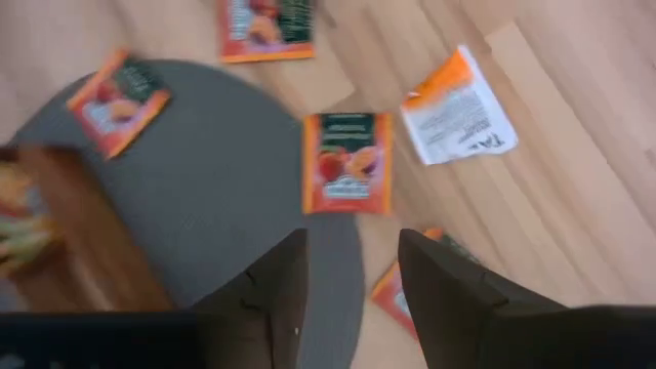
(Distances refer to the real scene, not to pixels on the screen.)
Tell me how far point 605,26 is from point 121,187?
393 millimetres

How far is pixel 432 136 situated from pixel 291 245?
0.600 feet

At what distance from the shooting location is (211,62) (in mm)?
273

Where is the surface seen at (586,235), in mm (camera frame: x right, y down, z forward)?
(185, 34, 231)

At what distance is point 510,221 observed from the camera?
0.785ft

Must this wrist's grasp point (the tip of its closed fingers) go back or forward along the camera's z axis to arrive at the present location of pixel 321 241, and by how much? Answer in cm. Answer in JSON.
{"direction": "forward", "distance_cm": 15.3}

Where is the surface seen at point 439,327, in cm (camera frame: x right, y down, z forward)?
(2.7, 3.4, 7.9)

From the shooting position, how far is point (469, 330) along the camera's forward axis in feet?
0.22

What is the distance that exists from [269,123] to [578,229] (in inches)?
9.48

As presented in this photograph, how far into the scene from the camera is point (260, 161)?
269mm

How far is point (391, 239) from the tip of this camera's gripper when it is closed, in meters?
0.15

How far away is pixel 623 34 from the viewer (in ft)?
0.73

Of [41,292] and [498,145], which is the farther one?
[41,292]

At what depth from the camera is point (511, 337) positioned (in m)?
0.05

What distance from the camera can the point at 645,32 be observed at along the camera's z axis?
221mm

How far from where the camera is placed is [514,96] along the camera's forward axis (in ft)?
0.77

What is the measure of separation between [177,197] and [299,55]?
15.6 cm

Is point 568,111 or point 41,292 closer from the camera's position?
point 568,111

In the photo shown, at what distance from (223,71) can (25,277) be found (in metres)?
0.23

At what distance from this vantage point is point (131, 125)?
0.28 meters

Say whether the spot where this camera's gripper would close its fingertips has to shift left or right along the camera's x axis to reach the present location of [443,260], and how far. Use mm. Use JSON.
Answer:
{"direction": "right", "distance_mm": 18}

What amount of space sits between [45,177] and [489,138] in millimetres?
336

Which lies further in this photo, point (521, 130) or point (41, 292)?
point (41, 292)

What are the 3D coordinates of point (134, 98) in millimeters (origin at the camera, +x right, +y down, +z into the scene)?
(-162, -75, 281)

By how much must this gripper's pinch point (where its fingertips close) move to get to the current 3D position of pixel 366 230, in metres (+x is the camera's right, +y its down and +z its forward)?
(0.022, 0.015, 0.148)
